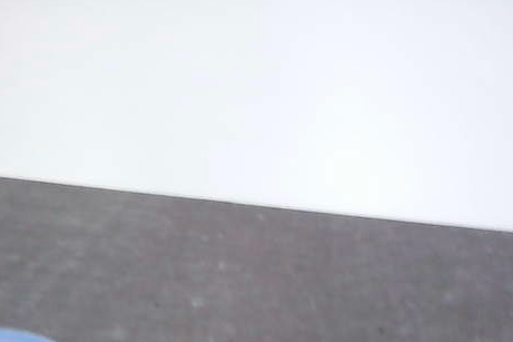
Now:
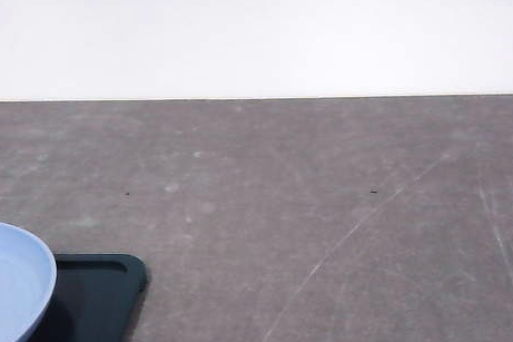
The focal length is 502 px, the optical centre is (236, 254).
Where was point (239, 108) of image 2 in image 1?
[261, 216]
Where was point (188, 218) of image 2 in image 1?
[211, 340]
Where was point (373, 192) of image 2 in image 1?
[380, 330]
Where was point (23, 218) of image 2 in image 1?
[61, 323]
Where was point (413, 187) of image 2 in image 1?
[417, 330]
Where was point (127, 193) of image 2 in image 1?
[156, 304]
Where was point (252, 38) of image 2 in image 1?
[280, 156]
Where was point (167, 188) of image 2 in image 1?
[193, 303]
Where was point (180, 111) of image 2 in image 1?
[207, 214]
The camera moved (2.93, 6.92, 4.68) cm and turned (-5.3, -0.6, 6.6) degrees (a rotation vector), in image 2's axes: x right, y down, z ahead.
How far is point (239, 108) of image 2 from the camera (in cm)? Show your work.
In image 1: (261, 216)
Lens distortion: small
With the camera's turn undone = (261, 216) rotated by (5.3, 0.6, -6.6) degrees = (259, 166)
Parallax in y = 166 - 108 = 58 px
Pixels from centre = 166 - 254 = -88 px
Depth = (focal length * move down - pixels from centre * move ahead) / parallax = (502 * 6.92 - (-88) * 4.68) / 58 = (3473.84 - (-411.84)) / 58 = 3885.68 / 58 = 67.0 cm
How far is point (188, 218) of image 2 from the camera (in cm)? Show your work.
In image 1: (211, 340)
Lens distortion: small
With the camera's turn undone = (211, 340) rotated by (5.3, 0.6, -6.6) degrees = (224, 295)
Parallax in y = 295 - 218 = 77 px
Pixels from centre = 295 - 254 = 41 px
Depth = (focal length * move down - pixels from centre * move ahead) / parallax = (502 * 6.92 - 41 * 4.68) / 77 = (3473.84 - 191.88) / 77 = 3281.96 / 77 = 42.6 cm
